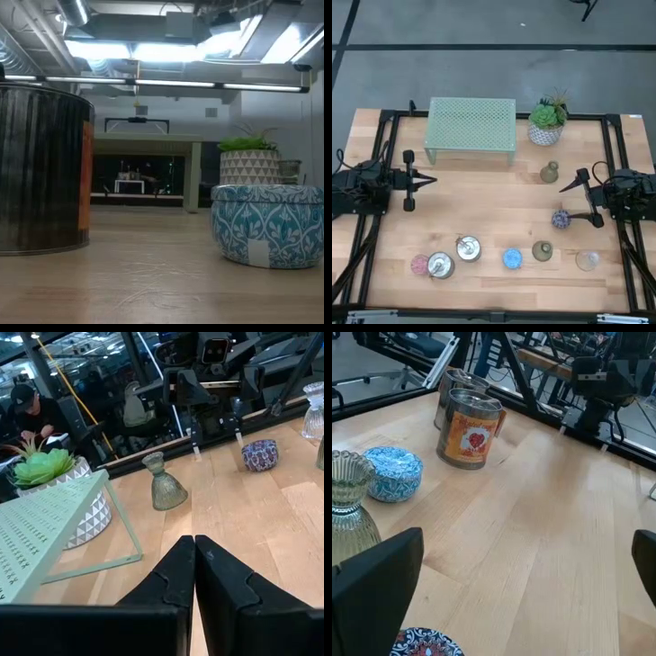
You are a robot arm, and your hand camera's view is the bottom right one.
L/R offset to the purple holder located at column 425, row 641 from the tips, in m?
0.055 meters to the left

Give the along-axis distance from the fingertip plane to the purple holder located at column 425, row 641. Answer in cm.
2.7 centimeters

